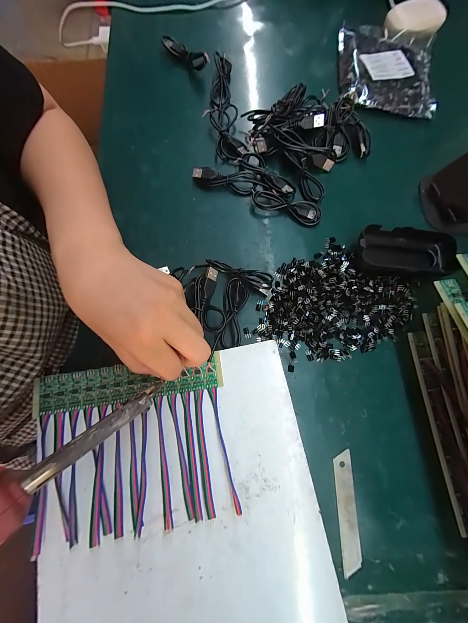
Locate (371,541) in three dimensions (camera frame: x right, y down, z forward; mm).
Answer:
(128, 214, 214)

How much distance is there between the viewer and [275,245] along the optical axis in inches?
11.35

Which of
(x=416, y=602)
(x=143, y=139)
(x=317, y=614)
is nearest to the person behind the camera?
(x=317, y=614)

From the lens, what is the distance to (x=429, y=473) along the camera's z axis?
9.18 inches

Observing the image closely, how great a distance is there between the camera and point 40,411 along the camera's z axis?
7.86 inches

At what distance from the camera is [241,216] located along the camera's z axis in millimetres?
293

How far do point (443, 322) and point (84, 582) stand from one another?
411 millimetres

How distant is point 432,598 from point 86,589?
29.3cm

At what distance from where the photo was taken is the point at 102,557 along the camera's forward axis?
7.00 inches

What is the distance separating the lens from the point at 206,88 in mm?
340

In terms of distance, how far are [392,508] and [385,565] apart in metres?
0.05

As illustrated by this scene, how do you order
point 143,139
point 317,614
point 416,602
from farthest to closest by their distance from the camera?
point 143,139 → point 416,602 → point 317,614

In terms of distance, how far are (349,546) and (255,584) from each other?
0.10m

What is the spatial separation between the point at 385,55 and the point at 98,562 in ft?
2.24

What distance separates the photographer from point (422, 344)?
26.2cm

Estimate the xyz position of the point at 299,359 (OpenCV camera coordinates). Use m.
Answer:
(0.072, 0.052, 0.252)

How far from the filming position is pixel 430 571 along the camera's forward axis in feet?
0.69

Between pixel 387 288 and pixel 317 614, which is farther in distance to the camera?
pixel 387 288

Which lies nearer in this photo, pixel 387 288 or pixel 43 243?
pixel 43 243

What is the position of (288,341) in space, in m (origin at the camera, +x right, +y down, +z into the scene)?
(0.061, 0.033, 0.256)

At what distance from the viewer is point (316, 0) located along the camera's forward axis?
1.455 feet

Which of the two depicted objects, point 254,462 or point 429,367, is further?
point 429,367

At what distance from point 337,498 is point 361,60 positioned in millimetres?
570
